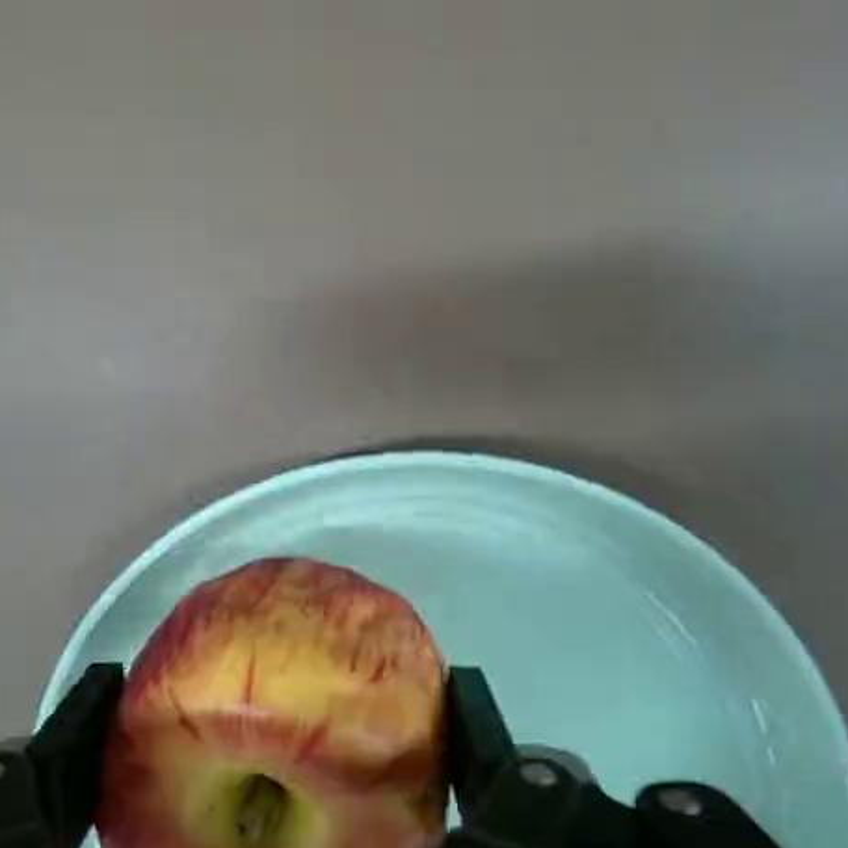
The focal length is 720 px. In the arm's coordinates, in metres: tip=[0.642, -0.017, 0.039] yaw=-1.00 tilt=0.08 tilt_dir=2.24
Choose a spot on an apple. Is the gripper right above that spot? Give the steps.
Apple: at (274, 728)
Spot straight below the gripper: (288, 690)
Error right in the image ≈ 0.004 m
Error up in the image ≈ 0.013 m, ignoring height (the point only appears below the landing spot because of the viewpoint)
Image right, in the arm's axes = (cos(yaw), sin(yaw)) = (cos(-1.00), sin(-1.00)) = (0.540, -0.841)
Image up, in the arm's axes = (-sin(yaw), cos(yaw)) = (0.841, 0.540)
Move = error right × image right + error up × image up = 0.004 × (0.540, -0.841) + 0.013 × (0.841, 0.540) = (0.013, 0.004) m
Target = tip + move = (0.642, -0.017) + (0.013, 0.004) = (0.655, -0.013) m
Distance to move = √(0.013² + 0.004²) = 0.014 m
Lined up (within 0.02 m)? 0.014 < 0.02, so yes
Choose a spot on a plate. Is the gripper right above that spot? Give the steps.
Plate: at (620, 631)
Spot straight below the gripper: (288, 690)
Error right in the image ≈ 0.077 m
Error up in the image ≈ 0.005 m
Image right, in the arm's axes = (cos(yaw), sin(yaw)) = (cos(-1.00), sin(-1.00)) = (0.540, -0.841)
Image up, in the arm's axes = (-sin(yaw), cos(yaw)) = (0.841, 0.540)
Move = error right × image right + error up × image up = 0.077 × (0.540, -0.841) + 0.005 × (0.841, 0.540) = (0.046, -0.062) m
Target = tip + move = (0.642, -0.017) + (0.046, -0.062) = (0.688, -0.079) m
Distance to move = √(0.046² + (-0.062)²) = 0.077 m
Lined up (within 0.02 m)? 0.077 ≥ 0.02, so no
